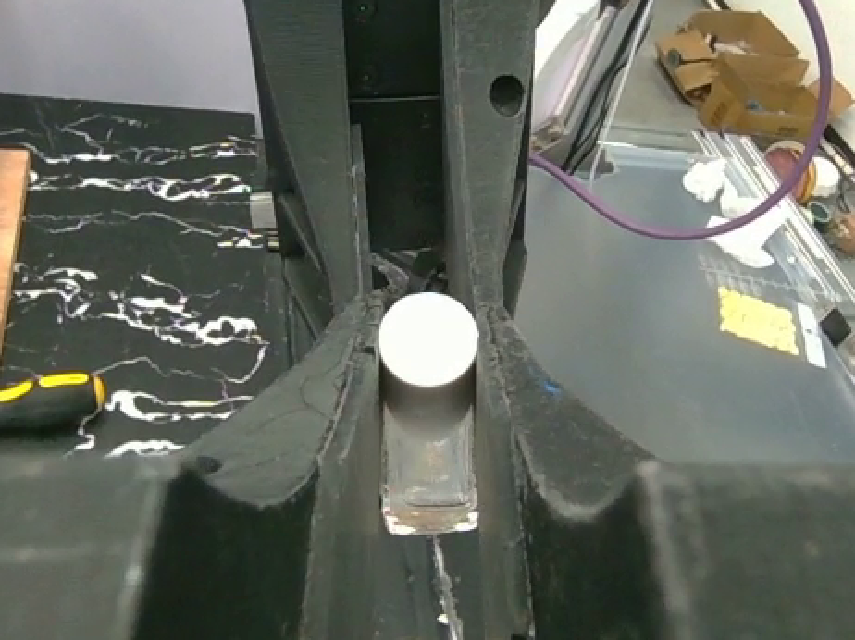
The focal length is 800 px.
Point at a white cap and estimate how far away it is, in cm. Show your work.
Pixel: (424, 326)
Edge pixels: (378, 340), (476, 340)
Span in the image = 476 − 378 = 98 px
Physical span ≈ 1.5 cm
Distance from the camera = focal length × physical span / span in the image = 800 × 1.5 / 98 = 12.2 cm
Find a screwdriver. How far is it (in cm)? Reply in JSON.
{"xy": [37, 406], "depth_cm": 49.4}
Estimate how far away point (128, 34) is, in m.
0.71
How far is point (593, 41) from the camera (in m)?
0.81
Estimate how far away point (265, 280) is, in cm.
65.2
